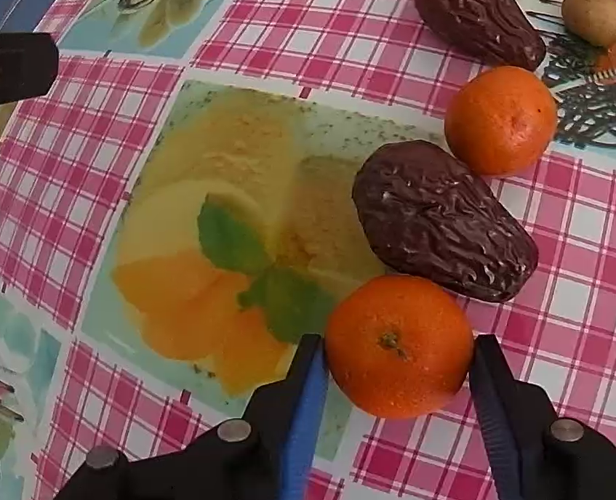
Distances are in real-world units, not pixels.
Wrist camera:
the spot at pixel column 523, row 488 → the spot at pixel column 589, row 54 length:
16 centimeters
the spot at pixel column 64, row 62 vs the spot at pixel column 326, row 126 depth delta:
6 centimeters
the spot at pixel column 589, row 54 depth:
13 centimeters
depth order the spot at pixel column 473, row 370 vs the spot at pixel column 556, row 496 - farther:
the spot at pixel column 473, row 370
far object the spot at pixel column 508, row 205 vs the spot at pixel column 523, row 488:
the spot at pixel column 508, row 205
range the spot at pixel column 508, row 205 to the spot at pixel column 473, row 370:
6 centimeters
